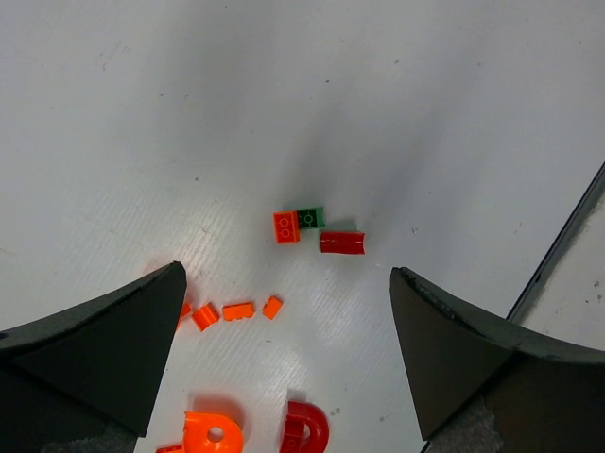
Input: With y measured upward from the image's bottom edge, which of the red arch at pixel [306, 429] or the orange two-stud brick at pixel [286, 227] comes first when sorting by y ascending?
Output: the red arch
Input: In image coordinates where y increases downward, which object has the bigger y value: the orange two-stud brick at pixel [286, 227] or the red arch at pixel [306, 429]?
Output: the red arch
